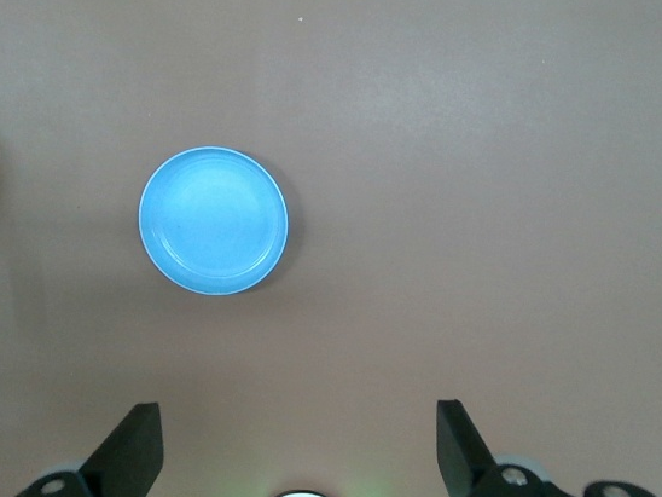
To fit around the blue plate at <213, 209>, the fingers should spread 0.20 m.
